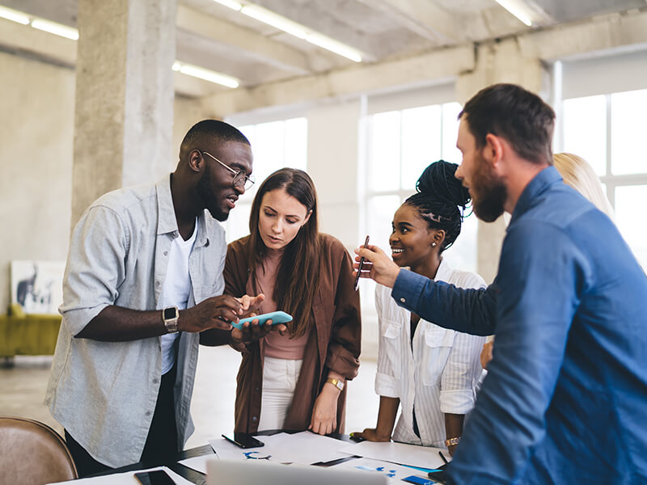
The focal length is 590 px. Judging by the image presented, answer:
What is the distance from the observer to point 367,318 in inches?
406

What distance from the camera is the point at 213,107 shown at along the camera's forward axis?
12.2 meters

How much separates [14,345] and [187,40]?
550 cm

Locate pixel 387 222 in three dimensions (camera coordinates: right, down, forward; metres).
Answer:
(1.15, -0.35, 10.66)

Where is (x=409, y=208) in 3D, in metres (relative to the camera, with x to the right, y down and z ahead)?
(0.32, -0.13, 2.22)

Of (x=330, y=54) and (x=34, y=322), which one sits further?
(x=330, y=54)

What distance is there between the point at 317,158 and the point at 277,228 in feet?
28.9

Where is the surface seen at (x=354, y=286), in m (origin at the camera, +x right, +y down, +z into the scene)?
(0.12, 0.18, 2.38)

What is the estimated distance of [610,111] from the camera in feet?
27.4

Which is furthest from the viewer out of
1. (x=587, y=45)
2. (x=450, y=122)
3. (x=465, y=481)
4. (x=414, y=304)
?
(x=450, y=122)

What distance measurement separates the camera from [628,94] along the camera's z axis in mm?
8246

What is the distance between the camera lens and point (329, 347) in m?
2.46

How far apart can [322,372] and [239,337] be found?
443 mm

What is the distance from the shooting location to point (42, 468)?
1688 millimetres

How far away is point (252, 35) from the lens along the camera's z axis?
376 inches

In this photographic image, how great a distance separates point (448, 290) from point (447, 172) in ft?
2.78

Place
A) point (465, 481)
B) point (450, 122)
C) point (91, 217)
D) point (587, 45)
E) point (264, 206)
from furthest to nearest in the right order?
point (450, 122), point (587, 45), point (264, 206), point (91, 217), point (465, 481)

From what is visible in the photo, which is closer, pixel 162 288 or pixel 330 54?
pixel 162 288

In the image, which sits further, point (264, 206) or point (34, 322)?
point (34, 322)

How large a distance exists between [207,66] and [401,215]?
369 inches

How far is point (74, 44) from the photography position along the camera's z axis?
9.70 m

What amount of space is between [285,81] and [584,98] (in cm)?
516

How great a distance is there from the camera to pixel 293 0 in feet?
27.1
